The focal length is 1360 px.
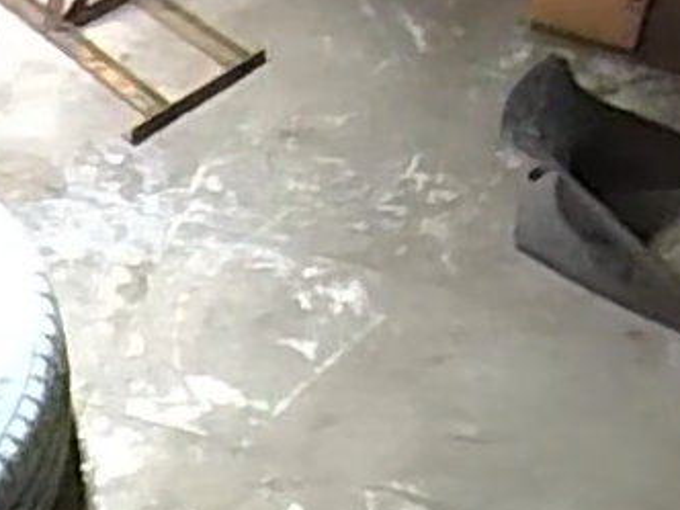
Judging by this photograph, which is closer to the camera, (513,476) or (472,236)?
(513,476)

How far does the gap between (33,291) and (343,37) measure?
76.4 centimetres

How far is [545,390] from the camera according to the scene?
5.207 ft

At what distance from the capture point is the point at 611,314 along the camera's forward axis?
165.6 centimetres

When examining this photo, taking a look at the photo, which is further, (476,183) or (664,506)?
(476,183)

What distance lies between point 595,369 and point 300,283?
1.186ft

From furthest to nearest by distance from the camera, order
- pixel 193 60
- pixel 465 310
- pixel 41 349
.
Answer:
1. pixel 193 60
2. pixel 465 310
3. pixel 41 349

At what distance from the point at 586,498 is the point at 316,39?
31.46 inches

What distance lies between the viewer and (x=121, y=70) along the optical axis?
1.896 m

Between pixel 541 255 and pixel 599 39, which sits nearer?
pixel 541 255

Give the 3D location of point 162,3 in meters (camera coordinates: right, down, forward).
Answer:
(-0.260, -0.371, 1.977)

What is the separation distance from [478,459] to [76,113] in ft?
2.406

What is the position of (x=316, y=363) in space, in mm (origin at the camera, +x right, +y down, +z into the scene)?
(-28, 125, 1592)

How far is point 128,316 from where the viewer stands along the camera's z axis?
1635mm

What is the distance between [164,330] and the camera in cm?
161.2

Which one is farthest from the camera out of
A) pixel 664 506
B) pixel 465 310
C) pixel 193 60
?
pixel 193 60

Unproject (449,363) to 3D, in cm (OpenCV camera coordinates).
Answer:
(12.5, 12.4, 159.4)

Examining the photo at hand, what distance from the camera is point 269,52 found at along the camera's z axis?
194.6cm

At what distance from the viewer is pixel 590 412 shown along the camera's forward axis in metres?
1.576

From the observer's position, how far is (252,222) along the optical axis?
1752mm

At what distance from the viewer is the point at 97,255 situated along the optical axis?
1682 millimetres

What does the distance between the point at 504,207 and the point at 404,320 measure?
0.227 metres

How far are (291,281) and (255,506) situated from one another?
321 mm
